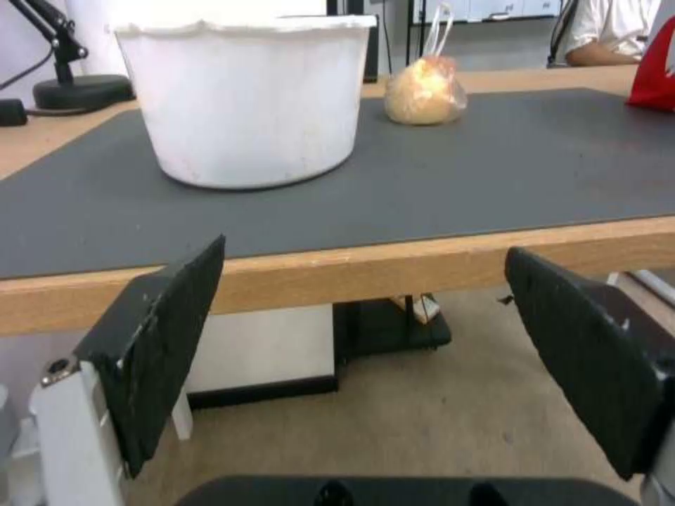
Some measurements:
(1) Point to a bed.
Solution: no bed in view
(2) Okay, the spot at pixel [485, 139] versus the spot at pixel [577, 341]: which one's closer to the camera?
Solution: spot at pixel [577, 341]
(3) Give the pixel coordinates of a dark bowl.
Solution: not found
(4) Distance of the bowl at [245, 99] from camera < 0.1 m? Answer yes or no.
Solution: no
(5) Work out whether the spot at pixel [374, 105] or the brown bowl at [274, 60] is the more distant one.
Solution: not in frame
